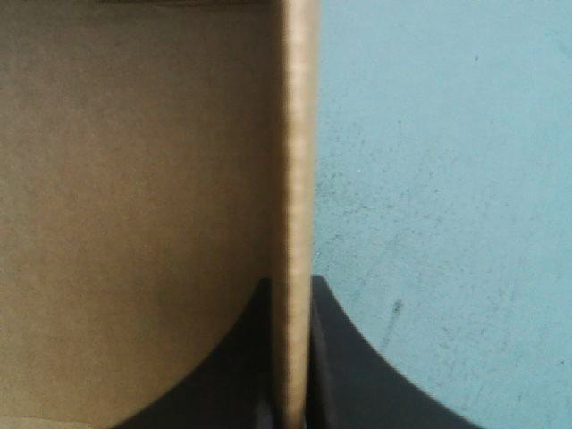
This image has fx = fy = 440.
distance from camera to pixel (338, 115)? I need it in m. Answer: ~0.354 m
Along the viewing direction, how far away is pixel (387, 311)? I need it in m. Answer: ~0.335 m
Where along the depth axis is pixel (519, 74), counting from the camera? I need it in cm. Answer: ~37.0 cm
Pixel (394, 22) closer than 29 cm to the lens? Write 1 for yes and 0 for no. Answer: 0
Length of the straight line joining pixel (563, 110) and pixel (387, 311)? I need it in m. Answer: ~0.222 m
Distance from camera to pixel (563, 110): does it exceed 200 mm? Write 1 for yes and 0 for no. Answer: 1
